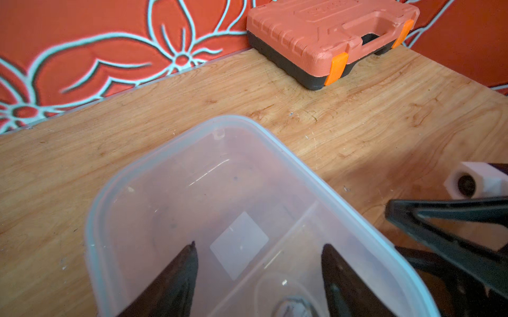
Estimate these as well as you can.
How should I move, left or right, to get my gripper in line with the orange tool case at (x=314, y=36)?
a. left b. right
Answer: b. right
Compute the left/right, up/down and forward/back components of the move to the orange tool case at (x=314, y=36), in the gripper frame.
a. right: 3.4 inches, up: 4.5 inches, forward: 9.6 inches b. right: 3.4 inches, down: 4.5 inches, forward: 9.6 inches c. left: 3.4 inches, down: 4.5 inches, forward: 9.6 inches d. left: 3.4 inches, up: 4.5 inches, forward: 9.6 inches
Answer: a. right: 3.4 inches, up: 4.5 inches, forward: 9.6 inches
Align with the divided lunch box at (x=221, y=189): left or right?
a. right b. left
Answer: b. left
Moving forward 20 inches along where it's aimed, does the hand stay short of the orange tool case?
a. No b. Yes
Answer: a. No
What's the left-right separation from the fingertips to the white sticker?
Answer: left: 0.5 inches
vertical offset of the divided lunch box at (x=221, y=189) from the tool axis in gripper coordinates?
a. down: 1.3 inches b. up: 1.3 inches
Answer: a. down: 1.3 inches
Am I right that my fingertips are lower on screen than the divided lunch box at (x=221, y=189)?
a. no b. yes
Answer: b. yes
